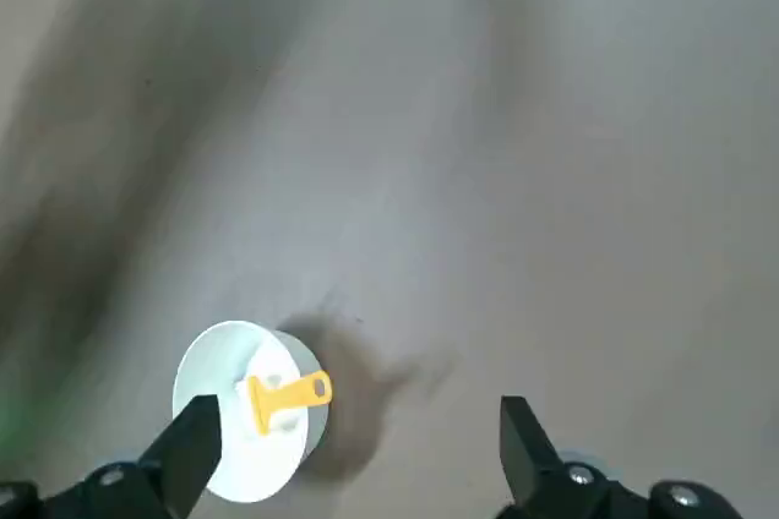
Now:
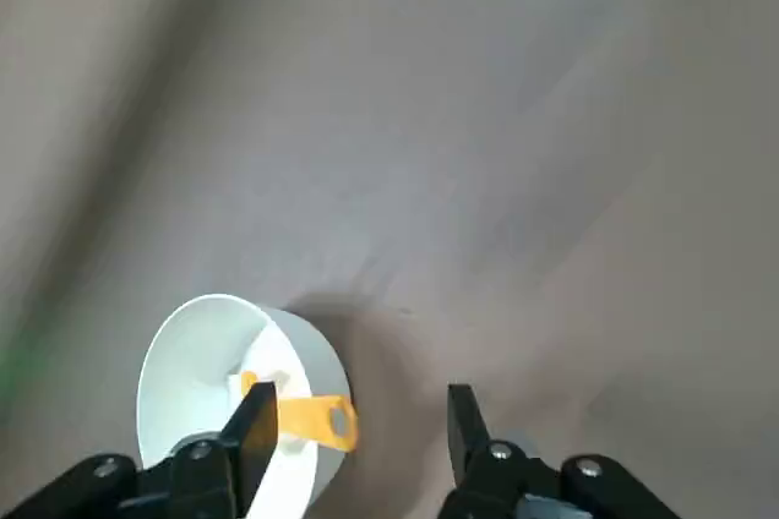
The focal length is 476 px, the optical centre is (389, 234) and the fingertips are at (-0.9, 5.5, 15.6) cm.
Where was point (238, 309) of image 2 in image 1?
[245, 329]
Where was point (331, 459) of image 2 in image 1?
[316, 421]
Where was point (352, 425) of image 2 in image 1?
[328, 385]
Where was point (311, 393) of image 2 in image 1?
[300, 376]
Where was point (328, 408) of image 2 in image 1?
[313, 380]
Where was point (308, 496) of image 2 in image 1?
[300, 457]
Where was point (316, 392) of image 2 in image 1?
[304, 374]
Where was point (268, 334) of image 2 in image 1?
[265, 347]
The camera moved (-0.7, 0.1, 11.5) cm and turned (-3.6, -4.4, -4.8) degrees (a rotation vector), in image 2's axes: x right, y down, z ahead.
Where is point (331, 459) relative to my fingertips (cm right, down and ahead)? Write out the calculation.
Same point in image 1: (316, 421)
Lens distortion: small
Corrected for the turn = (316, 421) rotated by (3.6, 4.4, 4.8) degrees = (341, 381)
Shift in y = 381 − 459 = -78 px
Pixels from centre = 381 − 234 = 147 px
Depth = (focal length × move down − pixels from centre × move ahead) / shift = (476 × 0.1 − 147 × 11.5) / (-78) = (47.6 − 1690.5) / (-78) = -1642.9 / (-78) = 21.1 cm
Right of the camera = (x − centre x) × depth / focal length = (331 − 389) × 21.1 / 476 = -2.6 cm
Down from the camera = (y − centre y) × depth / focal length = (459 − 234) × 21.1 / 476 = 10.0 cm
Offset = (right, down, depth) − fingertips = (-2.6, 10.0, 21.1) − (-0.9, 5.5, 15.6) = (-1.7, 4.5, 5.5) cm
Between the fingers? no
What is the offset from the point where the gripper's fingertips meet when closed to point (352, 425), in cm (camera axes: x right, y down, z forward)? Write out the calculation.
Same point in image 1: (328, 385)
Lens distortion: small
Corrected for the turn = (328, 385) rotated by (3.6, 4.4, 4.8) degrees = (355, 348)
Shift in y = 348 − 425 = -77 px
Pixels from centre = 348 − 234 = 114 px
Depth = (focal length × move down − pixels from centre × move ahead) / shift = (476 × 0.1 − 114 × 11.5) / (-77) = (47.6 − 1311) / (-77) = -1263.4 / (-77) = 16.4 cm
Right of the camera = (x − centre x) × depth / focal length = (352 − 389) × 16.4 / 476 = -1.3 cm
Down from the camera = (y − centre y) × depth / focal length = (425 − 234) × 16.4 / 476 = 6.6 cm
Offset = (right, down, depth) − fingertips = (-1.3, 6.6, 16.4) − (-0.9, 5.5, 15.6) = (-0.4, 1.1, 0.8) cm
Between the fingers? maybe
